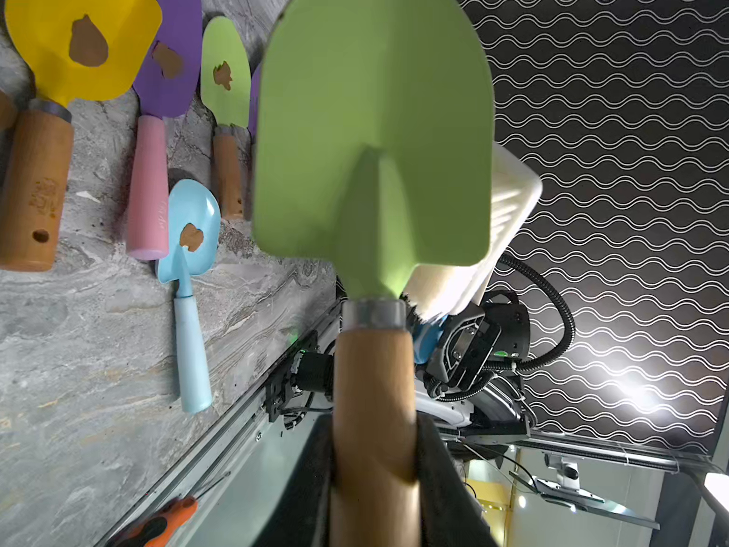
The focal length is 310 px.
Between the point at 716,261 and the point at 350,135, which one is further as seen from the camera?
the point at 716,261

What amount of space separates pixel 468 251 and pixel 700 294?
2.928 ft

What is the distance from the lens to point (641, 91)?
619 millimetres

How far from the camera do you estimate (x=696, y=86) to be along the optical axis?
1.951 ft

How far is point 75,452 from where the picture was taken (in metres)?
0.234

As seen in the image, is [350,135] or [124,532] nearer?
[350,135]

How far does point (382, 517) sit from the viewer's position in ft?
0.237

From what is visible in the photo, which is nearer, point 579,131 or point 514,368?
point 514,368

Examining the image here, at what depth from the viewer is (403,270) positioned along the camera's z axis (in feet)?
0.311

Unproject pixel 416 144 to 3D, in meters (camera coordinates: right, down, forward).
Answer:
(0.017, -0.038, 0.096)

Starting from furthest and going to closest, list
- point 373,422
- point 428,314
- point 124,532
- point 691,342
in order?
point 691,342 → point 124,532 → point 428,314 → point 373,422

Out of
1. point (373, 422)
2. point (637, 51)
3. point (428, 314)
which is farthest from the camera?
point (637, 51)

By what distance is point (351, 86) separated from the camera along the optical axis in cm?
9.4

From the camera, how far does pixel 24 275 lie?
0.628ft

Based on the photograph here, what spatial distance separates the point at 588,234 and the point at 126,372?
82.9 centimetres

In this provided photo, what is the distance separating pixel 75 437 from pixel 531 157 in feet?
2.697

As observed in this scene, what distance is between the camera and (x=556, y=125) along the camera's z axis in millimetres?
668

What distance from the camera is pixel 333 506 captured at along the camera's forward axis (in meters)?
0.077

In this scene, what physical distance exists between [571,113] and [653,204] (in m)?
0.258

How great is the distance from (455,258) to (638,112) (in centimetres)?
83.4

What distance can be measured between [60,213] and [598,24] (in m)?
0.935

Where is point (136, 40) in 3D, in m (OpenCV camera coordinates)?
(-0.158, -0.152, 0.220)

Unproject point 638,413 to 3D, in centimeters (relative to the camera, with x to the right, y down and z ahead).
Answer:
(65.1, 31.0, 72.2)
